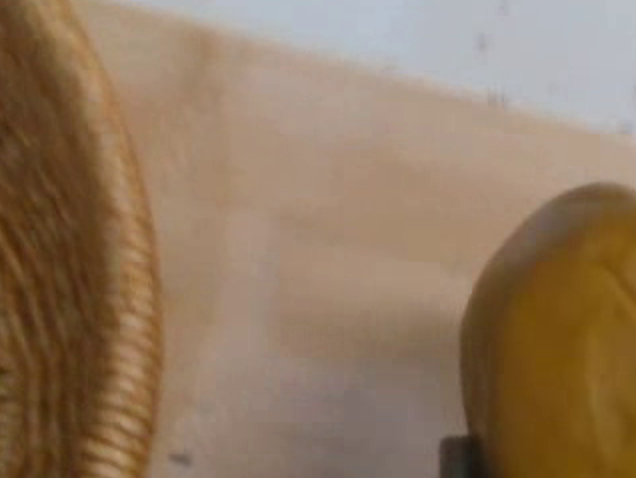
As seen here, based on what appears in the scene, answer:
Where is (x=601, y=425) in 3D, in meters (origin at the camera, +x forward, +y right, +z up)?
(0.156, 0.037, -0.025)

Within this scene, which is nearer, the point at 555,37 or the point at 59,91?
the point at 59,91

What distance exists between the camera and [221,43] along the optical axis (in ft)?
1.03

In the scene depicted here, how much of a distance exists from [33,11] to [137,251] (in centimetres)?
5.7

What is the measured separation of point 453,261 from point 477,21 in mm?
68

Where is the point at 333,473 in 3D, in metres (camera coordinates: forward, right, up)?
(0.271, 0.003, -0.053)

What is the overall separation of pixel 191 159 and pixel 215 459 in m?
0.08

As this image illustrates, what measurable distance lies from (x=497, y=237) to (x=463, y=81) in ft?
0.15

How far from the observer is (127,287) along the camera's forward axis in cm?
21.3

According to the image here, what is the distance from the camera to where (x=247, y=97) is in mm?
309

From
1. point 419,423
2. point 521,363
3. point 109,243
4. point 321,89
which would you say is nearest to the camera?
point 521,363

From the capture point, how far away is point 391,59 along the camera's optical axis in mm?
313

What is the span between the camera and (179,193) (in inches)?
11.78

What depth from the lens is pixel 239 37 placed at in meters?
0.32

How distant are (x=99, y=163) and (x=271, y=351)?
76 millimetres

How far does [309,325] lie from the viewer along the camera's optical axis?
285 millimetres

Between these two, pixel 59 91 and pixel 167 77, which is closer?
pixel 59 91

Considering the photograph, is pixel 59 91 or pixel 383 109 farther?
pixel 383 109

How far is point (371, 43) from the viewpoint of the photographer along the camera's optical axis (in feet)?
1.03

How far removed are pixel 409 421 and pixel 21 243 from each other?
0.10 meters

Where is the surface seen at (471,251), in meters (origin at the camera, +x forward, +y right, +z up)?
(0.291, 0.037, -0.003)

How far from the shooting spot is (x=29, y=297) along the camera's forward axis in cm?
28.1

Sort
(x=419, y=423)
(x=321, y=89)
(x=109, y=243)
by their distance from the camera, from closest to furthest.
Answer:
1. (x=109, y=243)
2. (x=419, y=423)
3. (x=321, y=89)
